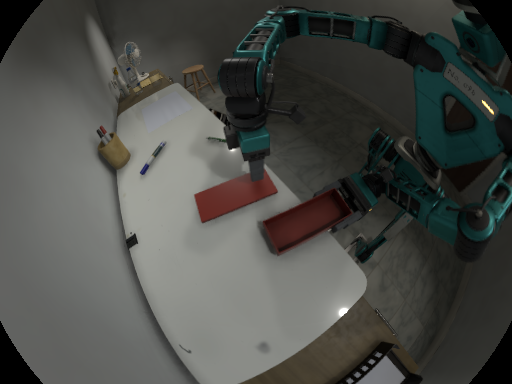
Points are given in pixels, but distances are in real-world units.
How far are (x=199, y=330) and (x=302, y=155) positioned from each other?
4.560 ft

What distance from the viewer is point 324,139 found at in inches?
59.09

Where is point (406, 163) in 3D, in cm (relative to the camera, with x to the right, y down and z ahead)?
(47.6, -9.0, 39.5)

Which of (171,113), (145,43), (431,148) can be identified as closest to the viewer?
(431,148)

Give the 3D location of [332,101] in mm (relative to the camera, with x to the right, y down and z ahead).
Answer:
(992, -1173, 1876)

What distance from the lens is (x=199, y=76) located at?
83.06 inches

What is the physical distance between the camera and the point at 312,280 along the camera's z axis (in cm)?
29.3

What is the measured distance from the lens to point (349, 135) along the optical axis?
5.012ft

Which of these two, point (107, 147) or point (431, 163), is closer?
point (431, 163)

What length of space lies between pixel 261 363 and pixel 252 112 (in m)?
0.441

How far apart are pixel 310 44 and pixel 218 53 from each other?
142.0 cm

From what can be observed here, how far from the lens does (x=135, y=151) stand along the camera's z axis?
1.706ft

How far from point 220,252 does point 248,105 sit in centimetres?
27.7

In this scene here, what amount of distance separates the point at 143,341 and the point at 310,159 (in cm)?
147.4

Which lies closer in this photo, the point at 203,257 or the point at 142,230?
the point at 203,257

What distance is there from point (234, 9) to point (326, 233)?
2.970m

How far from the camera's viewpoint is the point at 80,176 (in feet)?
0.877

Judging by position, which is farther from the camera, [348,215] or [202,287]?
[348,215]

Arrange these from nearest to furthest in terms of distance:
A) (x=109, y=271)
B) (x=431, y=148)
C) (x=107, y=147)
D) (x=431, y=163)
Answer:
(x=109, y=271) < (x=431, y=148) < (x=431, y=163) < (x=107, y=147)

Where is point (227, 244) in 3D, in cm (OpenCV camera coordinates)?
(-5.9, 10.8, 34.1)

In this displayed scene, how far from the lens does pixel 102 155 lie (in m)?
0.430

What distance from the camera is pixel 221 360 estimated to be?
0.214 meters

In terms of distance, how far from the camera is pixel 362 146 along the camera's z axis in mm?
1445
